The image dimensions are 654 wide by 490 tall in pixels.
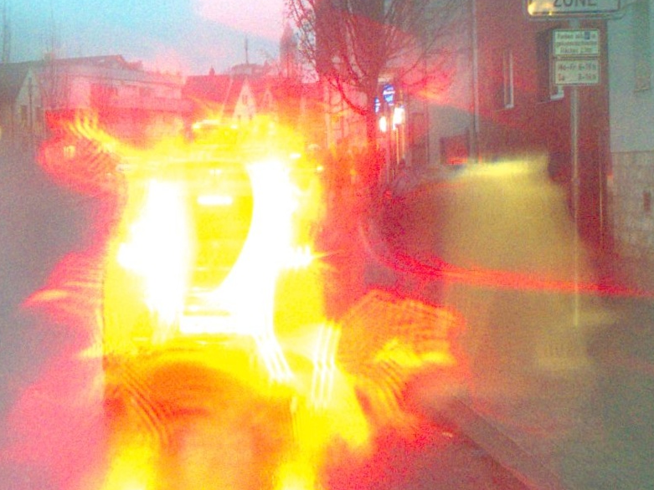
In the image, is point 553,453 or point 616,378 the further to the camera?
point 616,378

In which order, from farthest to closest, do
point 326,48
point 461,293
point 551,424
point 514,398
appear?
point 326,48
point 461,293
point 514,398
point 551,424

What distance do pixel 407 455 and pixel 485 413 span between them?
4.21 feet

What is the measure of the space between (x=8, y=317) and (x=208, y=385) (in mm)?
4958

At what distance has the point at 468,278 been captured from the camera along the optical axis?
13449 mm

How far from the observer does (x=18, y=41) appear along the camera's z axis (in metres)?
41.0

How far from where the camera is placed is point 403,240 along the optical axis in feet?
44.6

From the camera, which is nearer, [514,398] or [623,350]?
[514,398]

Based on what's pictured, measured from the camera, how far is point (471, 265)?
44.0ft

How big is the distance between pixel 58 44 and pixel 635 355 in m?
46.7

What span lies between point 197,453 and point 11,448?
86.7 inches

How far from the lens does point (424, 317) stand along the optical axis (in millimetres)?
13573

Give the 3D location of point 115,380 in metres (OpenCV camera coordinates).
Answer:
(-1.52, 0.93, 9.62)

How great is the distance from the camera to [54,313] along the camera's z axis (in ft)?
46.5

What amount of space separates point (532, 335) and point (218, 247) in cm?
375

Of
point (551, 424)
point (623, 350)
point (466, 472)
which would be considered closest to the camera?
point (466, 472)

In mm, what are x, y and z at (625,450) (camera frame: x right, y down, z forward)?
(1570, 1035, 7394)

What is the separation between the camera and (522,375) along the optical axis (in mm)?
9930

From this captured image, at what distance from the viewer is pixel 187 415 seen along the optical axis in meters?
9.48

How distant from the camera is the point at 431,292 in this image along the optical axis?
13502 mm

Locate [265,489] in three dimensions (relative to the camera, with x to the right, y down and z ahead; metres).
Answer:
(-0.44, 1.65, 9.65)

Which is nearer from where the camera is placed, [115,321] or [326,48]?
[115,321]

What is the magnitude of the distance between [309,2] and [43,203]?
994 inches
